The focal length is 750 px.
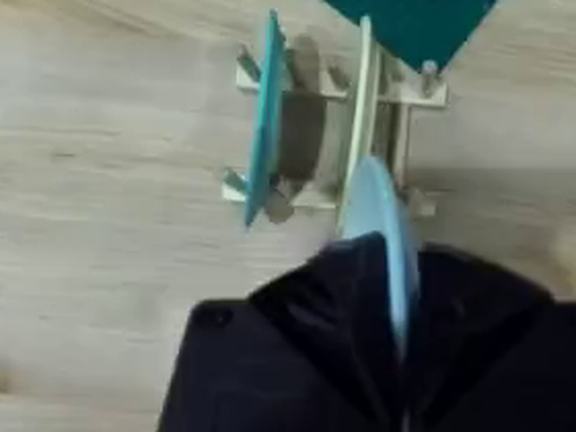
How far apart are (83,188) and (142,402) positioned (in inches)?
5.28

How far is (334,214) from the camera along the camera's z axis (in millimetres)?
458

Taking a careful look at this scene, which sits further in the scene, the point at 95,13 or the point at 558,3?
the point at 95,13

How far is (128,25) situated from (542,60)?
25.8cm

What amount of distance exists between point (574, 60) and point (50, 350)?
1.193 ft

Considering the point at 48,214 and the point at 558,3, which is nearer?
the point at 558,3

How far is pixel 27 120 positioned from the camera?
0.488m

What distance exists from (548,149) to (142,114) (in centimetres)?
25.0

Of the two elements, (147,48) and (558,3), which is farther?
(147,48)

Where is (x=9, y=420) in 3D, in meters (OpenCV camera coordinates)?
(-0.163, 0.121, 0.476)

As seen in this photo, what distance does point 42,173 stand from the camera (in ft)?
1.590

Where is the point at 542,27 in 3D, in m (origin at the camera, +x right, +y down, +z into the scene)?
(0.157, -0.117, 0.449)

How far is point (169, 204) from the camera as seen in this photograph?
1.550 feet

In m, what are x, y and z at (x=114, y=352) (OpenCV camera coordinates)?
(-0.102, 0.082, 0.470)

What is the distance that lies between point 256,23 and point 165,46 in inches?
2.27

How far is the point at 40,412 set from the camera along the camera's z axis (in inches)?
18.64

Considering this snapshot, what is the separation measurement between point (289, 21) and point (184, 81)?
0.075 metres

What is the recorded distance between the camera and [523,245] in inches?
17.37

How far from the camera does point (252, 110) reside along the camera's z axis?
47.0 centimetres

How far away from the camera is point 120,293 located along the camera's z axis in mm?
473

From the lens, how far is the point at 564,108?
0.444 metres
